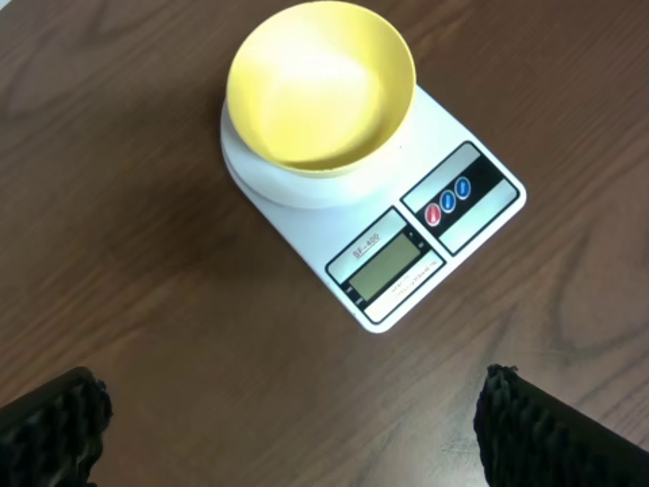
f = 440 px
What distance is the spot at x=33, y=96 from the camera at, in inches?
About 15 inches.

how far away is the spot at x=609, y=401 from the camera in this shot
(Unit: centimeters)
About 30 centimeters.

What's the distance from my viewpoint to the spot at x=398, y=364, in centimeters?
About 32 centimeters.

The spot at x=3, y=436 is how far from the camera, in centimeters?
About 6 centimeters.

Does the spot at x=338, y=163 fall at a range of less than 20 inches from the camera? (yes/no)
Yes.

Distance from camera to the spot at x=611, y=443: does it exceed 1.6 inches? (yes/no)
Yes.

